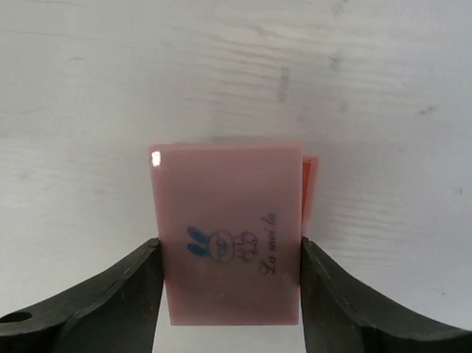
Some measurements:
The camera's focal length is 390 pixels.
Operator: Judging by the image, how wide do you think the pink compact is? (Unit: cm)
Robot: 5.1
